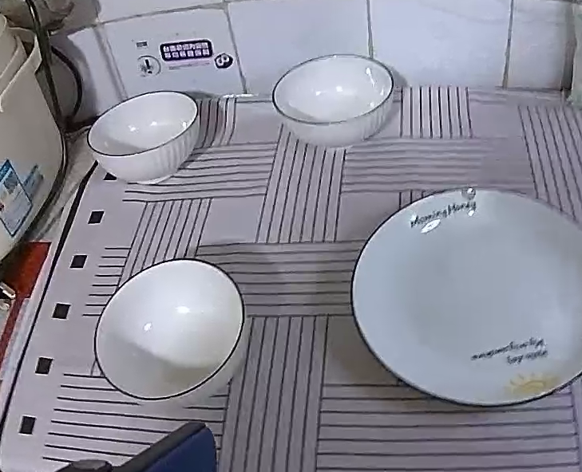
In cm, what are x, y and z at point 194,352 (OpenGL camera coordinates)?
(-7.6, -8.8, -45.2)

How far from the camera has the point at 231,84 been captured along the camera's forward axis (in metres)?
0.678

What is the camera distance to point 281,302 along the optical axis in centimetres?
48.2

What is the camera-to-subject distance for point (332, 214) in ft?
1.760

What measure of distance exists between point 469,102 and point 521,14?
0.113m

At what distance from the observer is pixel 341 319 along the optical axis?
0.462 meters

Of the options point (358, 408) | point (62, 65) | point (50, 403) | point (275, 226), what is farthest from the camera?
point (62, 65)

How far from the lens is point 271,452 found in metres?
0.399

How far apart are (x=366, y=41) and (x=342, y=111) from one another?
84 mm

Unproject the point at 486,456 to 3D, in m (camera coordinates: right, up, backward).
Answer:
(0.129, -0.148, -0.367)

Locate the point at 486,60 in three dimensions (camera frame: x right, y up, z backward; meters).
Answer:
(0.207, 0.196, -0.612)

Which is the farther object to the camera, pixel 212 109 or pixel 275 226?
pixel 212 109

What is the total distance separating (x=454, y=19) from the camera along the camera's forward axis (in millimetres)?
582

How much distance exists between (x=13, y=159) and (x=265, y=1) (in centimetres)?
29.8

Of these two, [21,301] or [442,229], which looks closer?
[442,229]

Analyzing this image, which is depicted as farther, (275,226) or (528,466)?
(275,226)

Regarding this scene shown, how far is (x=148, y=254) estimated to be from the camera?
0.547 metres

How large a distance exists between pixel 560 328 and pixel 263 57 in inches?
16.72

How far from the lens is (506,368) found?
1.307 feet

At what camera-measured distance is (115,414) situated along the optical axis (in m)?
0.441

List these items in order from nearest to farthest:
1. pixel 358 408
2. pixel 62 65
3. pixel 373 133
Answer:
pixel 358 408 < pixel 373 133 < pixel 62 65

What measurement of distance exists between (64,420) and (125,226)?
20.3cm

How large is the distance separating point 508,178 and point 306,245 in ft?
0.653
